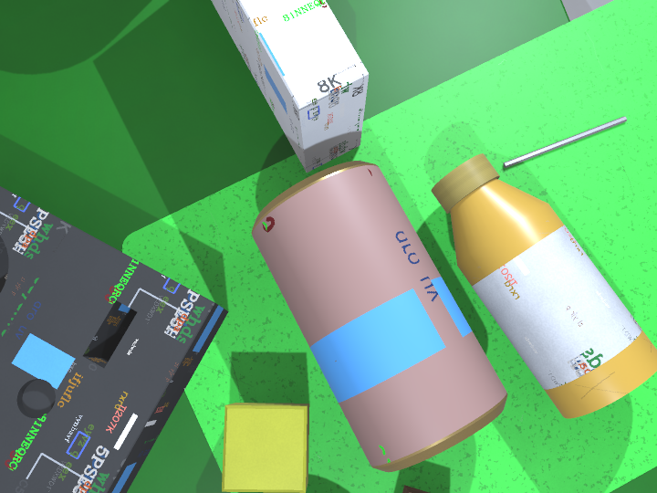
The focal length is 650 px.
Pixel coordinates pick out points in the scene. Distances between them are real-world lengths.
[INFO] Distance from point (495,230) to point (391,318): 65 mm
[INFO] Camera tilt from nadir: 11°
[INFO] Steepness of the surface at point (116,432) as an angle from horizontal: 0°
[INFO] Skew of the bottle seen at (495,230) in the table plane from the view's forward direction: 32°
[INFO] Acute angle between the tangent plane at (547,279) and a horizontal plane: 9°
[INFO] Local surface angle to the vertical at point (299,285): 41°
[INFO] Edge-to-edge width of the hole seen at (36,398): 16 mm
